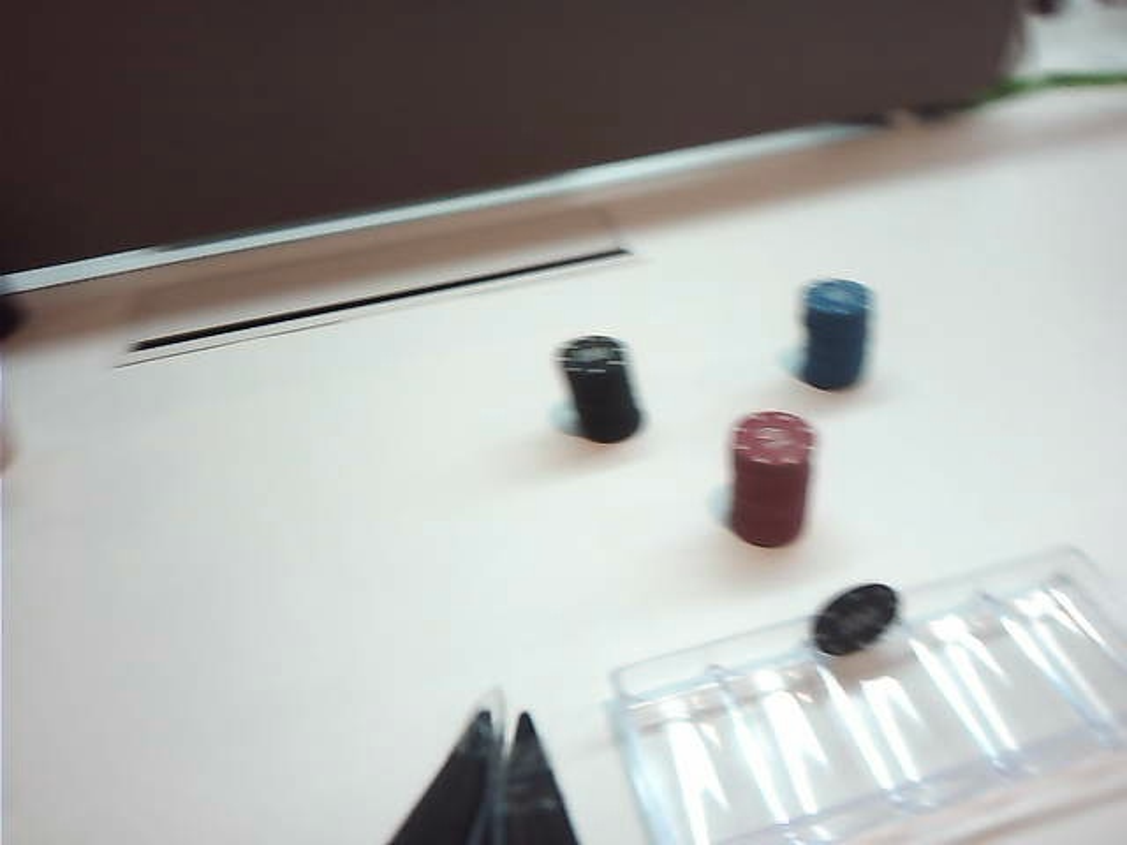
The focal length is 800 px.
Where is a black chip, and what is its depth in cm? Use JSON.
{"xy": [851, 624], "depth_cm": 32.0}
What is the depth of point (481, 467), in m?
0.448
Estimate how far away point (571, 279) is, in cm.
60.8
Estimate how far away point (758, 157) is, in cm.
75.7
